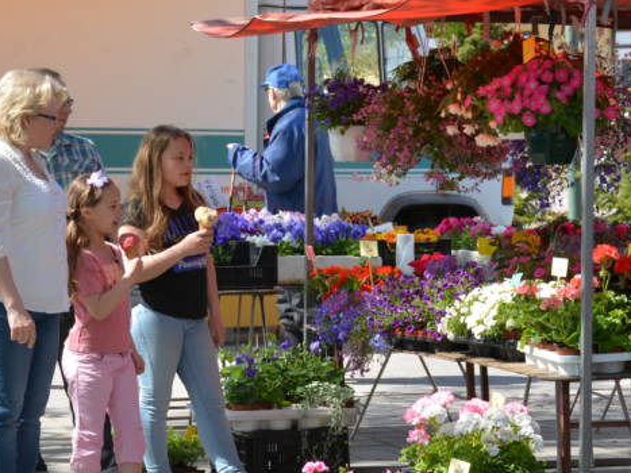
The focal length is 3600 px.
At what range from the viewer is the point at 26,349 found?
13.5 meters

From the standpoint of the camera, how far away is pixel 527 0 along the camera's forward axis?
14322 millimetres

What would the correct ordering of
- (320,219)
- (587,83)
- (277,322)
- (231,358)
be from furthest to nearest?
(277,322) → (320,219) → (231,358) → (587,83)

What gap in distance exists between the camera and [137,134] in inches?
1105

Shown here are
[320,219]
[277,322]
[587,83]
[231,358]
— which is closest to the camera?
[587,83]

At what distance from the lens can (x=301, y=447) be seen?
1608 centimetres

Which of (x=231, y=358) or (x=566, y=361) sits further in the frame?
(x=231, y=358)

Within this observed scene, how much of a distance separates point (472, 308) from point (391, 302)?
1.27 meters

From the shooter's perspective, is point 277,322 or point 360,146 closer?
point 360,146

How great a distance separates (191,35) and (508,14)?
10433 millimetres

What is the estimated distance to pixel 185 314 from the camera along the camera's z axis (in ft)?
49.7

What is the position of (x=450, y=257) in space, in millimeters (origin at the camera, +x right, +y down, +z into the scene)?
(621, 96, 16537)

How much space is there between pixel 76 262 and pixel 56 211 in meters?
0.78

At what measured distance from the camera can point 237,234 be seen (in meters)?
19.1

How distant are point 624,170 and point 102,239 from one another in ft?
12.1

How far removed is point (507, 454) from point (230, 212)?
6249 millimetres

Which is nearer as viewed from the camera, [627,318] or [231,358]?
[627,318]

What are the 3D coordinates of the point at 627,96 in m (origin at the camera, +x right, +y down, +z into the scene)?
(1.32, -0.59, 15.21)

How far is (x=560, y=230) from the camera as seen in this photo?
15800 mm

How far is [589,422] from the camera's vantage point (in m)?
13.2

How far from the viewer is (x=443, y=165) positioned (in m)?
16.7

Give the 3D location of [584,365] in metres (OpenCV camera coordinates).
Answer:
(0.99, 0.48, 13.24)

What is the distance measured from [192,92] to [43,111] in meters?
14.8
